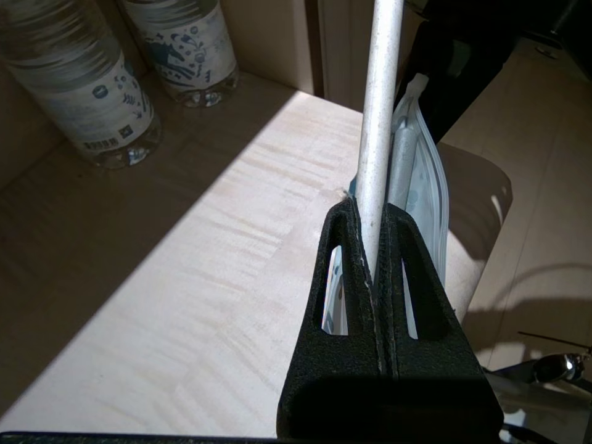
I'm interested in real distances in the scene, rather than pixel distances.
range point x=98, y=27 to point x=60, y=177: 5.1 inches
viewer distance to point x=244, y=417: 9.0 inches
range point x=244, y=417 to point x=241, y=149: 8.0 inches
